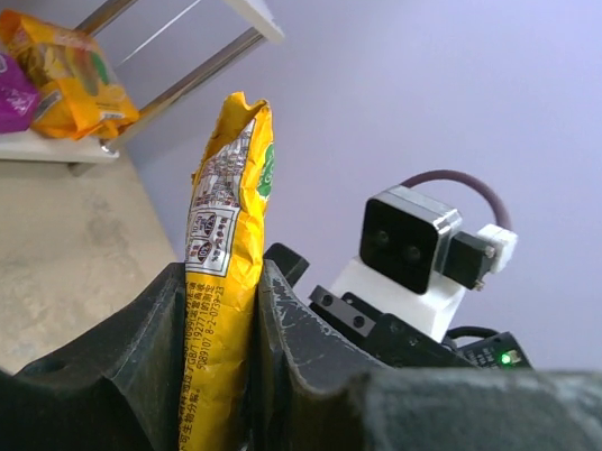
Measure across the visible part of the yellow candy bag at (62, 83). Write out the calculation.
Real span ≈ 15.9 cm
Endpoints: (20, 14), (93, 133)
Span in pixels = √((93 - 20)² + (133 - 14)²) = 140 px
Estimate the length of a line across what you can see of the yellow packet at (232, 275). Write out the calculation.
Real span ≈ 1.8 cm
Endpoints: (186, 270), (259, 278)
Span in pixels = √((259 - 186)² + (278 - 270)²) = 73 px
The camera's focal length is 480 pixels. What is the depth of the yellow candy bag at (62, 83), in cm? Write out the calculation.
Depth = focal length × real span / span in pixels = 480 × 15.9 / 140 = 54.5 cm
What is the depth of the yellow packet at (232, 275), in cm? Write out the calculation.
Depth = focal length × real span / span in pixels = 480 × 1.8 / 73 = 11.8 cm
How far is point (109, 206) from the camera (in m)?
0.719
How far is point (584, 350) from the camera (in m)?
0.613
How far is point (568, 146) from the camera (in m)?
0.627
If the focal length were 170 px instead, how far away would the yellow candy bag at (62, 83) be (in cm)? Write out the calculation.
Depth = focal length × real span / span in pixels = 170 × 15.9 / 140 = 19.3 cm
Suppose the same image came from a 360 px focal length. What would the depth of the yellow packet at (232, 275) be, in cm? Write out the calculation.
Depth = focal length × real span / span in pixels = 360 × 1.8 / 73 = 8.9 cm
